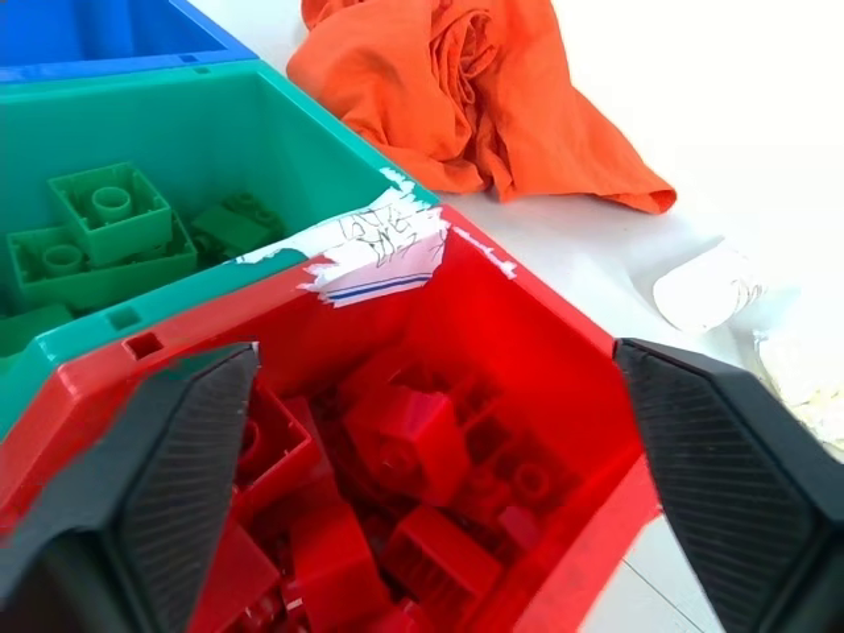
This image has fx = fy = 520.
Q1. Judging by the image, how wide do you think the red block near <402, 429> is? No need to be exact. Write numbers in words.
A1. Three centimetres

Q2. Looking at this photo, what's the depth of the red block near <402, 429>? No need to be exact. Write numbers in words.
A2. Seventeen centimetres

Q3. distance from camera to the small green block near <21, 329>? No need to be exact. Write numbers in words.
A3. Eighteen centimetres

